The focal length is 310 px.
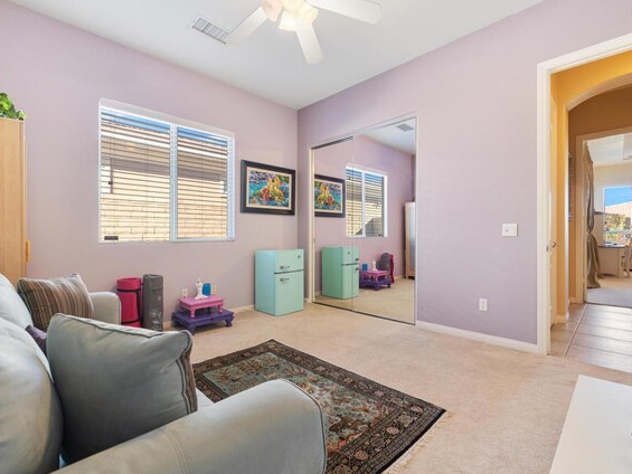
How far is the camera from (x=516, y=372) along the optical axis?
2.16 m

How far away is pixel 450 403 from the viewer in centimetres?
181

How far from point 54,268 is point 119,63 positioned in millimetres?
2050

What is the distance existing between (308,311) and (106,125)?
2.98 meters

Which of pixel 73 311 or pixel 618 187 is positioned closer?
pixel 73 311

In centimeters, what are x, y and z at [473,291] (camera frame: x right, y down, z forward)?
(150, 52, 287)

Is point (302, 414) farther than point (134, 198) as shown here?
No

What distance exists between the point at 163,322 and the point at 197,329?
38cm

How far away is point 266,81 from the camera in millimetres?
3826

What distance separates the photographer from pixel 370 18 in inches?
80.3

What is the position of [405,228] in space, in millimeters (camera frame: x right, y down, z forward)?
(1164, -107, 3957)

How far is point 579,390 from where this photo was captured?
118 centimetres

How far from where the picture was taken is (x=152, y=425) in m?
0.69

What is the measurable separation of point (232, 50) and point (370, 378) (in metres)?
3.31

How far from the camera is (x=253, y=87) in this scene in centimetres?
400

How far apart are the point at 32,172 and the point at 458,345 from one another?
396 centimetres

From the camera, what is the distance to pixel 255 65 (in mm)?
3474

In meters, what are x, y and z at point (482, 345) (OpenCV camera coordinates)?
(1.49, 0.97, 2.69)

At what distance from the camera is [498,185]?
2723 millimetres

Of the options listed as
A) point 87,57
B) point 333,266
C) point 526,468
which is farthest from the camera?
point 333,266

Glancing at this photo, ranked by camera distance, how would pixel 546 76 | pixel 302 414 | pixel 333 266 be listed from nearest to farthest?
pixel 302 414
pixel 546 76
pixel 333 266

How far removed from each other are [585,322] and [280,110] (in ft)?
15.2

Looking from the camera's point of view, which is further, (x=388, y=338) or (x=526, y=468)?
(x=388, y=338)
